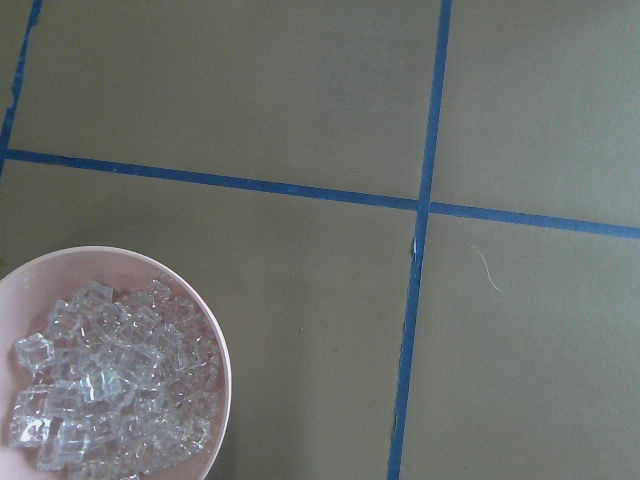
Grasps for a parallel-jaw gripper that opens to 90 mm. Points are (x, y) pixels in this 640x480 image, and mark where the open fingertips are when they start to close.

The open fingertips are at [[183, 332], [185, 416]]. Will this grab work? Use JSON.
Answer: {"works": false, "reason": "misses"}

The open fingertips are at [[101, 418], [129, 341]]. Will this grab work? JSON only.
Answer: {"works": true}

